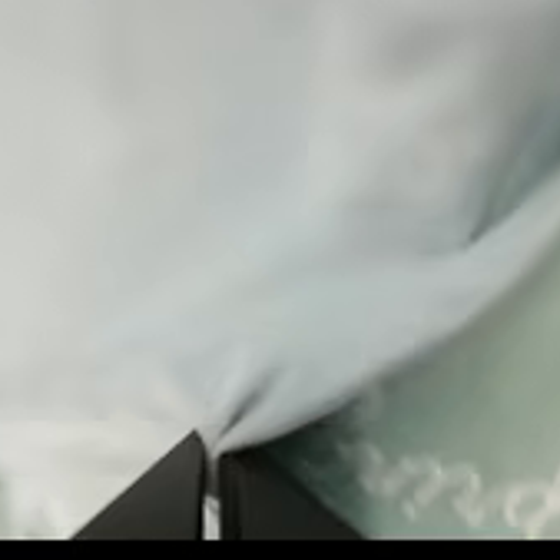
Measure the straight-line distance from the surface at [197, 495] to the surface at [266, 485].
=> 1.5 centimeters
How far off is the surface at [273, 492] from whoever took this picture?
=> 15.1 centimeters
Camera distance of the surface at [160, 472]?
=> 16.1 centimeters
Depth to the surface at [266, 485], please.
=> 15.5 centimeters
Is the surface at [197, 495] in excess of 8.7 centimeters from the lens?
=> yes
